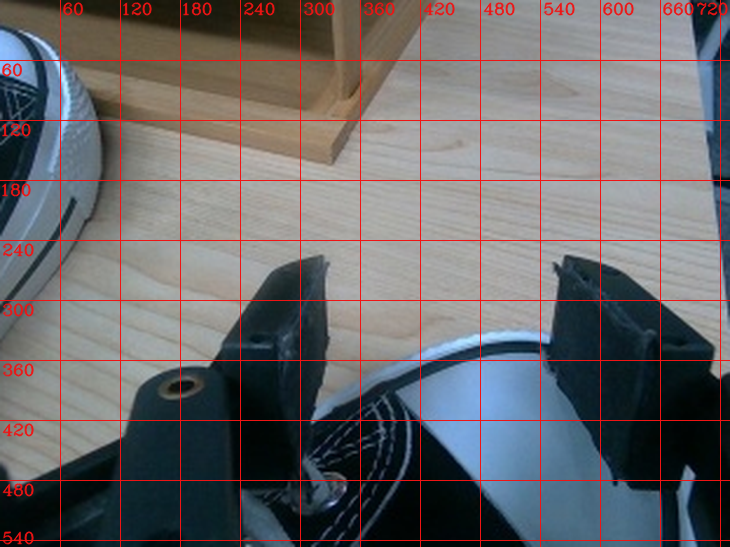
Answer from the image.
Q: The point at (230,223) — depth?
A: 19.9 centimetres.
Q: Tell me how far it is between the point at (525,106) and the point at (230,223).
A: 15.5 centimetres.
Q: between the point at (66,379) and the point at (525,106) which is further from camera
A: The point at (525,106).
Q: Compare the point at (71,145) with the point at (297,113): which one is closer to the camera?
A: The point at (71,145).
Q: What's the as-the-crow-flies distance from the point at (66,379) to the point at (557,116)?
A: 23.0 centimetres.
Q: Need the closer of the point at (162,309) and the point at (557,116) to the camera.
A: The point at (162,309).
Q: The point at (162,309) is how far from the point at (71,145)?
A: 7.0 centimetres.
